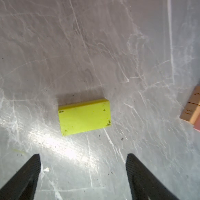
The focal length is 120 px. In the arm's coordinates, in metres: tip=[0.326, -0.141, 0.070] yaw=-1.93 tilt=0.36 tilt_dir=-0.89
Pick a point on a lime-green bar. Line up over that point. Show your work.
Lime-green bar: pixel (84, 117)
Going straight down, the gripper lands at: (75, 135)
Error right in the picture ≈ 0.010 m
Error up in the picture ≈ 0.021 m
Picture right, in the arm's axes = (cos(yaw), sin(yaw)) = (cos(-1.93), sin(-1.93)) = (-0.352, -0.936)
Picture up, in the arm's axes = (-sin(yaw), cos(yaw)) = (0.936, -0.352)
Move = error right · picture right + error up · picture up = 0.010 · (-0.352, -0.936) + 0.021 · (0.936, -0.352) = (0.016, -0.017) m
Target = tip + move = (0.326, -0.141) + (0.016, -0.017) = (0.342, -0.158) m
Distance to move = √(0.016² + (-0.017)²) = 0.023 m
Already lined up (within 0.02 m)? 0.023 ≥ 0.02, so no
